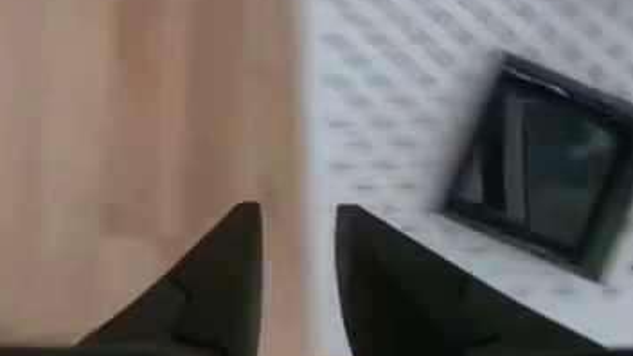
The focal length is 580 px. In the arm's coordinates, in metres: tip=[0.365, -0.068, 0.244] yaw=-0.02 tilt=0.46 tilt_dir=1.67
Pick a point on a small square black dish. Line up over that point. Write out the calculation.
Small square black dish: at (563, 141)
Where the gripper would land: (286, 198)
Error right in the image ≈ 0.100 m
Error up in the image ≈ 0.025 m
Image right, in the arm's axes = (cos(yaw), sin(yaw)) = (cos(-0.02), sin(-0.02)) = (1.000, -0.020)
Image up, in the arm's axes = (-sin(yaw), cos(yaw)) = (0.020, 1.000)
Move = error right * image right + error up * image up = 0.100 * (1.000, -0.020) + 0.025 * (0.020, 1.000) = (0.101, 0.023) m
Target = tip + move = (0.365, -0.068) + (0.101, 0.023) = (0.466, -0.045) m
Distance to move = sqrt(0.101^2 + 0.023^2) = 0.104 m
Lined up before moving (within 0.02 m)? 0.104 >= 0.02, so no
